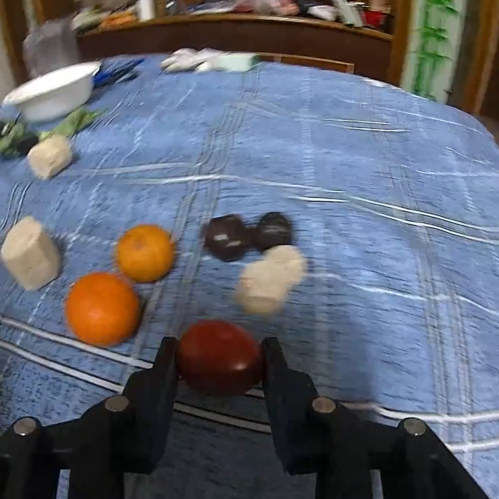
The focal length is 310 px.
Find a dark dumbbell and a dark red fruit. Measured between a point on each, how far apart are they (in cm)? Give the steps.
Dark dumbbell: pixel (247, 235), depth ≈ 16.6 cm
Dark red fruit: pixel (218, 358), depth ≈ 10.2 cm
Difference across the image ≈ 5.1 cm
Depth difference = 16.6 - 10.2 = 6.4 cm
Total distance = √(difference across the image² + depth difference²) = √(5.1² + 6.4²) = 8.2 cm
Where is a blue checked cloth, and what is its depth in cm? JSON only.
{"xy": [372, 189], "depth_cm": 21.5}
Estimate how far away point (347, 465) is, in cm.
5.5
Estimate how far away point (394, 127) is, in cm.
28.6
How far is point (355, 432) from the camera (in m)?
0.064
